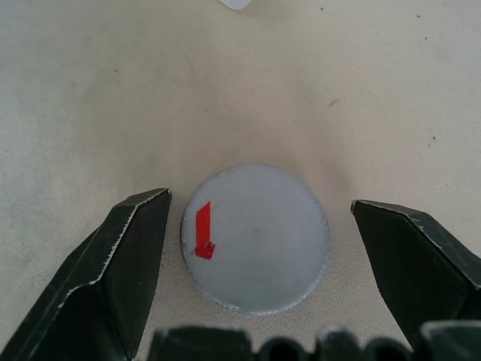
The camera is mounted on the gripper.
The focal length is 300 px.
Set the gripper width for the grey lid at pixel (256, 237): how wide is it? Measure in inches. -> Probably around 1.9 in.
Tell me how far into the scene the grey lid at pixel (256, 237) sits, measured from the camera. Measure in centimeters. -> It's roughly 8.9 cm from the lens.
